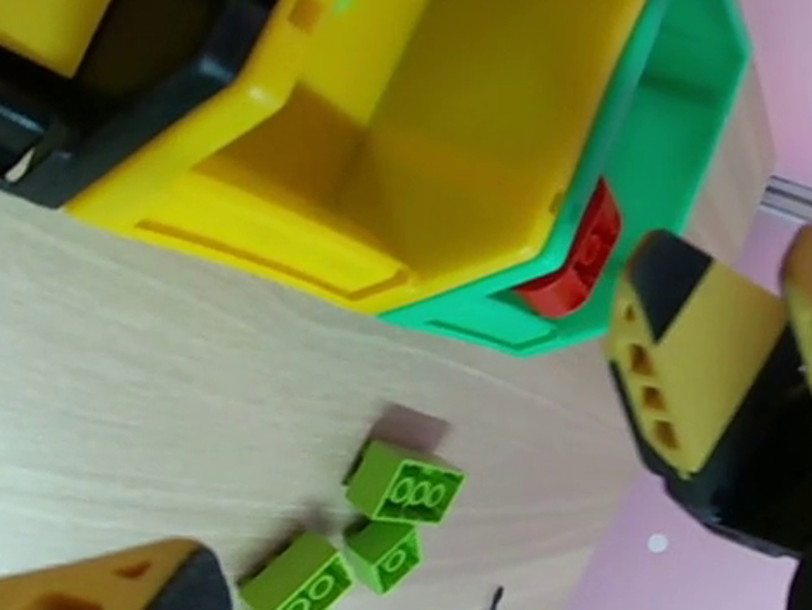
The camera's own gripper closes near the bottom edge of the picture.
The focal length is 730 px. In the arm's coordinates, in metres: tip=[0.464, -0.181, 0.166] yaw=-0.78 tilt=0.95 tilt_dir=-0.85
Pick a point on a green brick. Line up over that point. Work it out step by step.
Green brick: at (291, 593)
Where the gripper would land: (48, 241)
Error right in the picture ≈ 0.029 m
Error up in the picture ≈ -0.179 m
Picture right, in the arm's axes = (cos(yaw), sin(yaw)) = (cos(-0.78), sin(-0.78)) = (0.711, -0.703)
Picture up, in the arm's axes = (-sin(yaw), cos(yaw)) = (0.703, 0.711)
Move = error right · picture right + error up · picture up = 0.029 · (0.711, -0.703) + (-0.179) · (0.703, 0.711) = (-0.105, -0.148) m
Goal = tip + move = (0.464, -0.181) + (-0.105, -0.148) = (0.359, -0.329) m
Distance to move = √((-0.105)² + (-0.148)²) = 0.181 m
Lined up before the move (within 0.02 m)? 0.181 ≥ 0.02, so no
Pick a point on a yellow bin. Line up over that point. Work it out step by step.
Yellow bin: at (383, 162)
Where the gripper would land: (48, 241)
Error right in the picture ≈ 0.112 m
Error up in the picture ≈ -0.016 m, after correcting for the viewing angle (in raw pixels, the point is above the landing spot)
Picture right, in the arm's axes = (cos(yaw), sin(yaw)) = (cos(-0.78), sin(-0.78)) = (0.711, -0.703)
Picture up, in the arm's axes = (-sin(yaw), cos(yaw)) = (0.703, 0.711)
Move = error right · picture right + error up · picture up = 0.112 · (0.711, -0.703) + (-0.016) · (0.703, 0.711) = (0.068, -0.090) m
Goal = tip + move = (0.464, -0.181) + (0.068, -0.090) = (0.532, -0.271) m
Distance to move = √(0.068² + (-0.090)²) = 0.113 m
Lined up before the move (within 0.02 m)? 0.113 ≥ 0.02, so no
